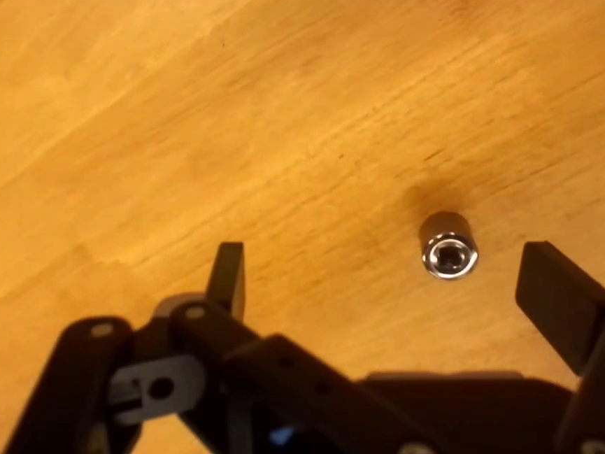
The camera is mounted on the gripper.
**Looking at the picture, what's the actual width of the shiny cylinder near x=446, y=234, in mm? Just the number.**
25

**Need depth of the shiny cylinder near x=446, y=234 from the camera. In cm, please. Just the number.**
25.5

